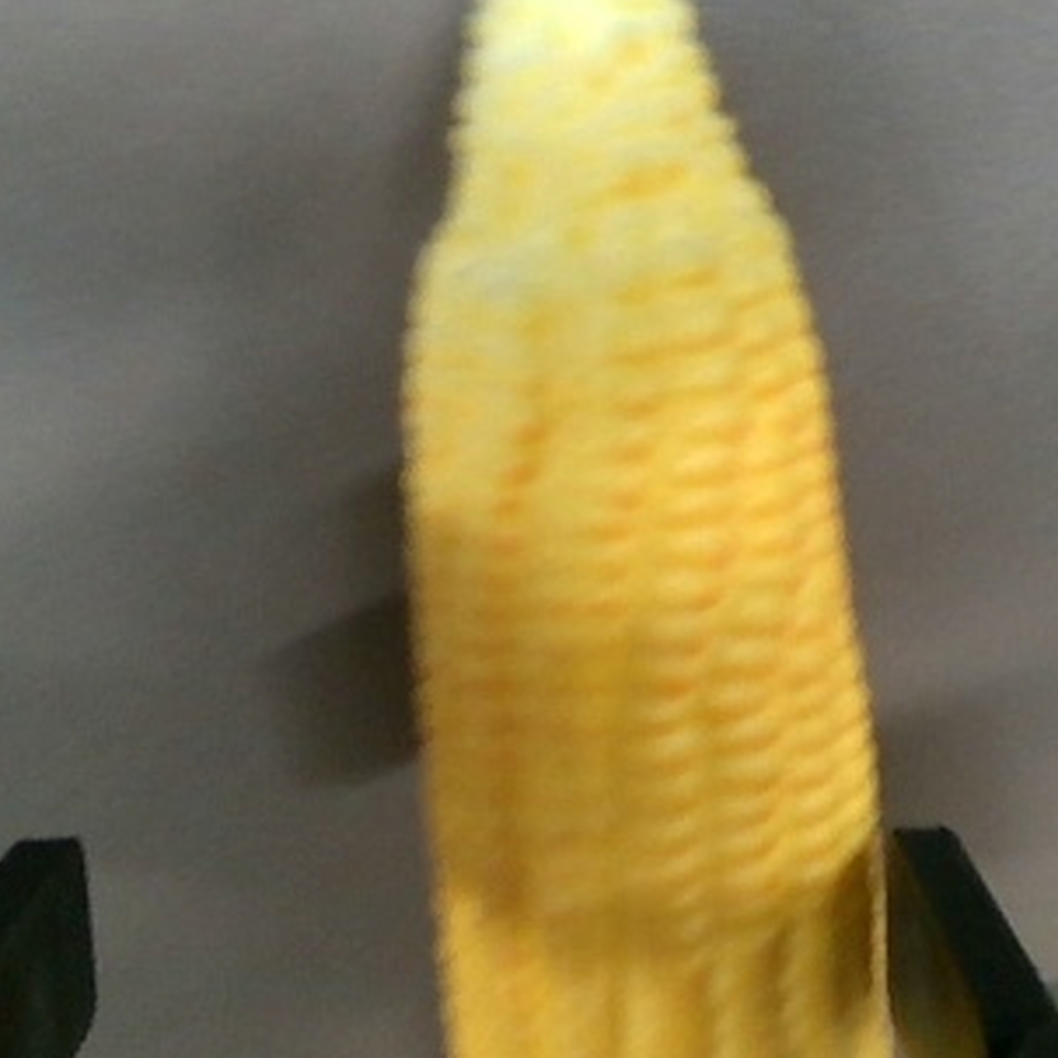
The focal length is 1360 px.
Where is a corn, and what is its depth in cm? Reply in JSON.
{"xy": [637, 651], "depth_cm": 12.6}
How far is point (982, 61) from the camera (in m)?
0.140
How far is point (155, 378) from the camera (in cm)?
14.6
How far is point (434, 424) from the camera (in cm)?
13.1
